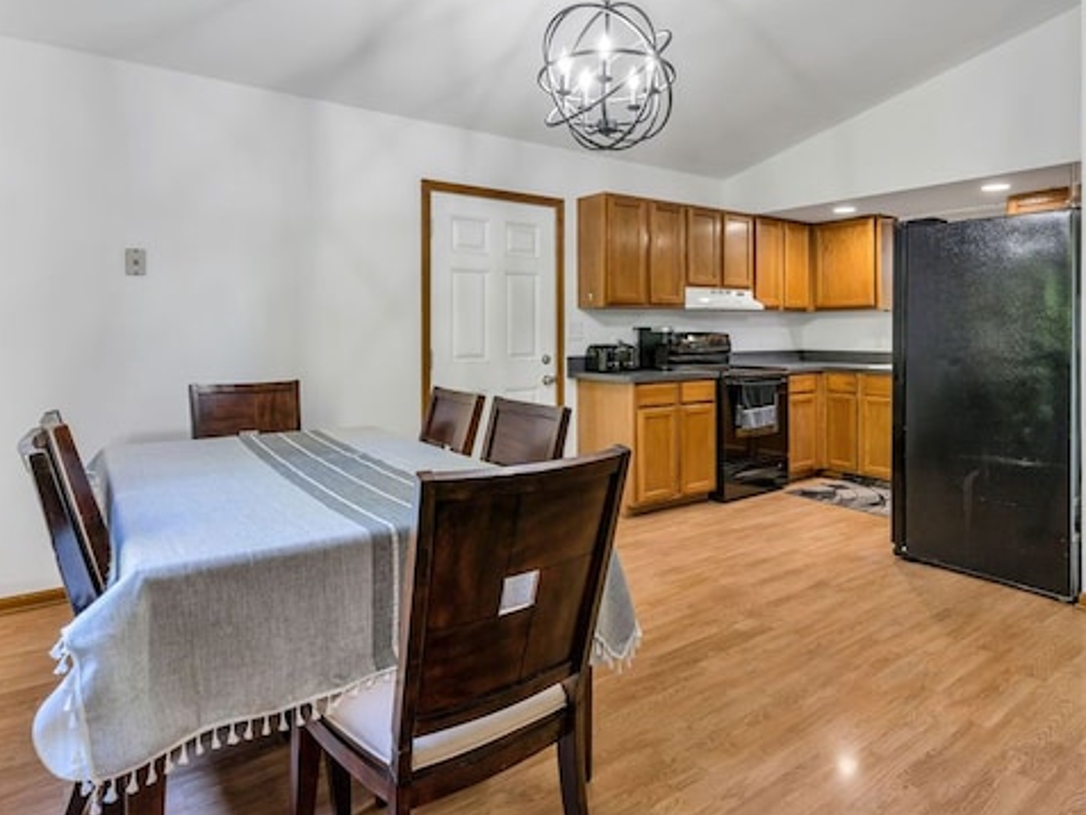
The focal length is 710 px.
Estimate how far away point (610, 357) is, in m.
4.766
